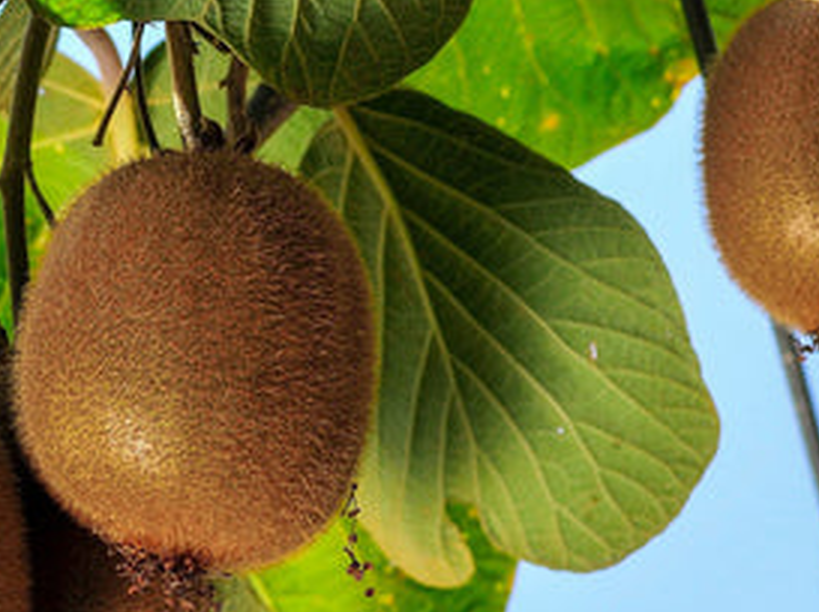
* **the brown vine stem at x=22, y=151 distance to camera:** 20 in
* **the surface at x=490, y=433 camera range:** 21 in
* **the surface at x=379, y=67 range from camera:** 18 in
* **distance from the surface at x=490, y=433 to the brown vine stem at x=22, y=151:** 4 in
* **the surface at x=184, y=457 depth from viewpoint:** 16 in
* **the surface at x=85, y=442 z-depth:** 16 in
